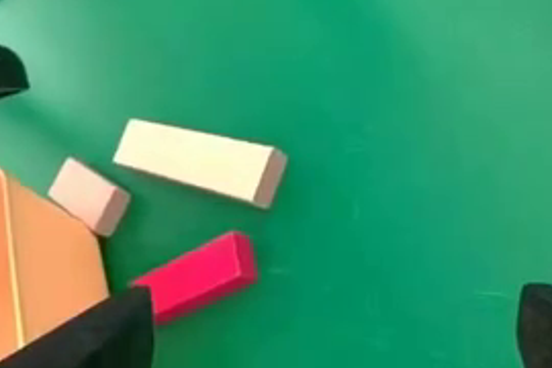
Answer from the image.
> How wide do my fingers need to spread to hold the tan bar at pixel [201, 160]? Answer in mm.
30
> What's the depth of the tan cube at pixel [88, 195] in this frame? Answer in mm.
403
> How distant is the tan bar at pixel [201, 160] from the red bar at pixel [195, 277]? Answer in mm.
64
